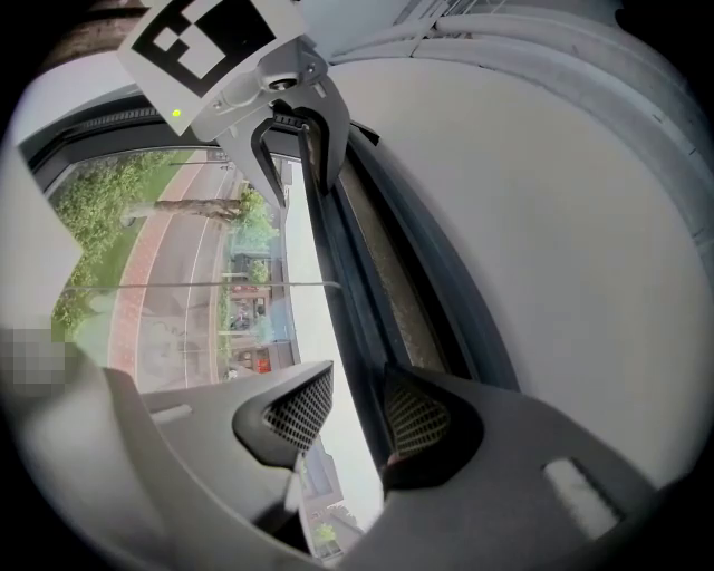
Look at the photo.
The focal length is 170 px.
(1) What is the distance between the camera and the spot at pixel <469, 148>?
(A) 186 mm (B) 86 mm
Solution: A
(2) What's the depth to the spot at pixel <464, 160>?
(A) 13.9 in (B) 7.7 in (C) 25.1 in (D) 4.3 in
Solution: B
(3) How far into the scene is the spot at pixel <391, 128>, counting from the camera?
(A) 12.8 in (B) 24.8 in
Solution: A
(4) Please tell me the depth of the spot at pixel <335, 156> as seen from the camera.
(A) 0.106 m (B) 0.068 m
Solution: A
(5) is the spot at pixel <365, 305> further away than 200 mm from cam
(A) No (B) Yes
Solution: A
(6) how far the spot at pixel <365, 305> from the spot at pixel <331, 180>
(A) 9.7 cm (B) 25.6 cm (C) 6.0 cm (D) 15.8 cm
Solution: A
